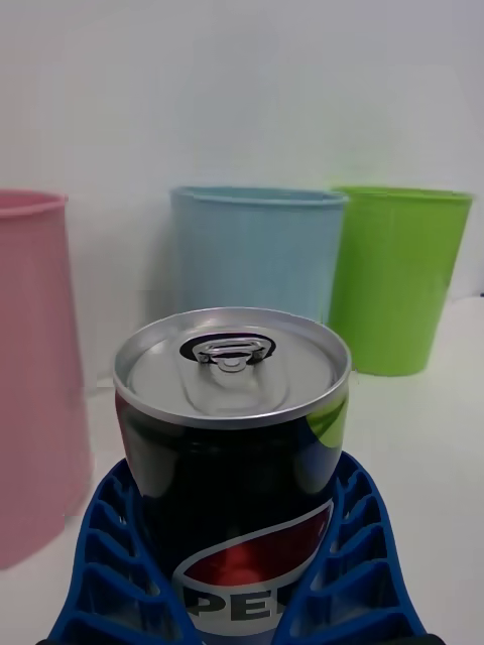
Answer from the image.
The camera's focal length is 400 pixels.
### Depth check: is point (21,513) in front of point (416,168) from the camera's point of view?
yes

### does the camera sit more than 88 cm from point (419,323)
no

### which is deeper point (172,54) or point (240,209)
point (172,54)

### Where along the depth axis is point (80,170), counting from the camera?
36.4 cm

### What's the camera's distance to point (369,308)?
48.9 cm

